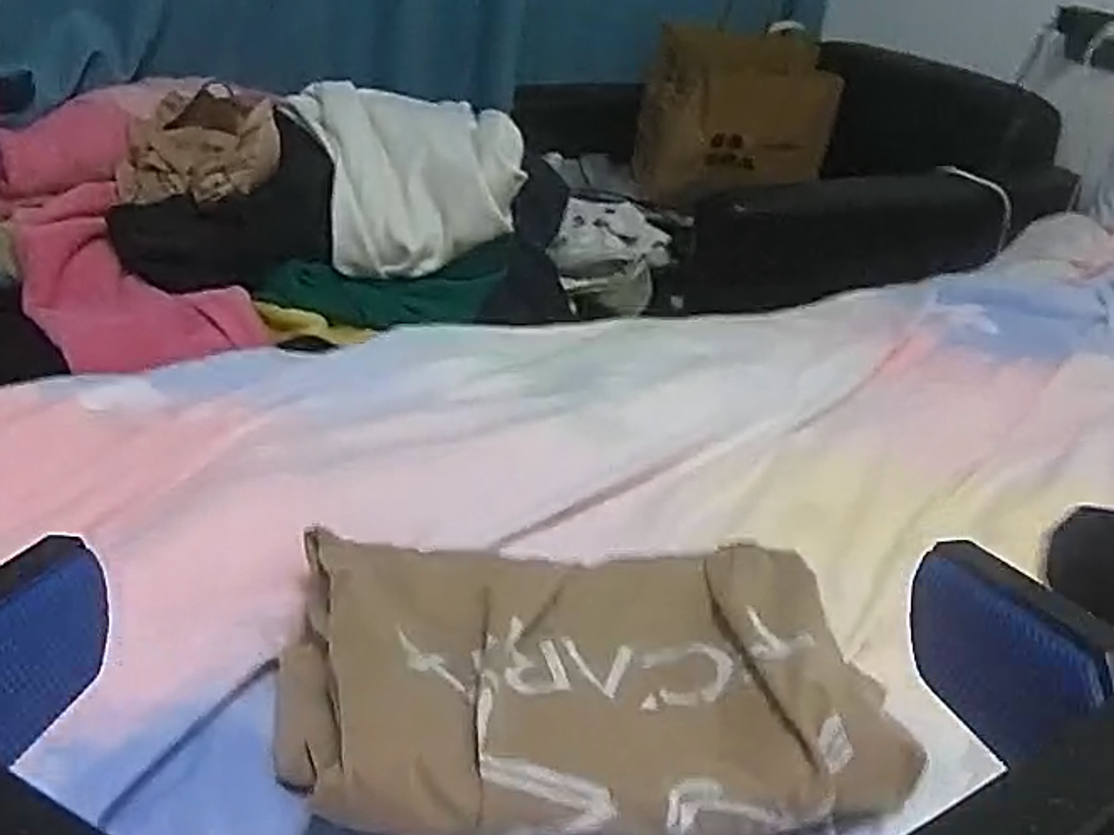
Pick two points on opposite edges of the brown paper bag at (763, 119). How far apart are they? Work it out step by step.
Actual size: about 31.8 cm
Opposite edges: (639, 115), (834, 122)
Apparent size = sqrt((834 - 639)^2 + (122 - 115)^2) = 195 px
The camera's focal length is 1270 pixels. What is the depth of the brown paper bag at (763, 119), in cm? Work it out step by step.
Depth = focal length * actual size / apparent size = 1270 * 31.8 / 195 = 207.1 cm
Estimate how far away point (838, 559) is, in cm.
75.3
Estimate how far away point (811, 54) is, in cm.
206.4
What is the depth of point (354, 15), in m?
1.946
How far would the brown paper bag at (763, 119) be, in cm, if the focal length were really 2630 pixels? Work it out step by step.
Depth = focal length * actual size / apparent size = 2630 * 31.8 / 195 = 428.9 cm
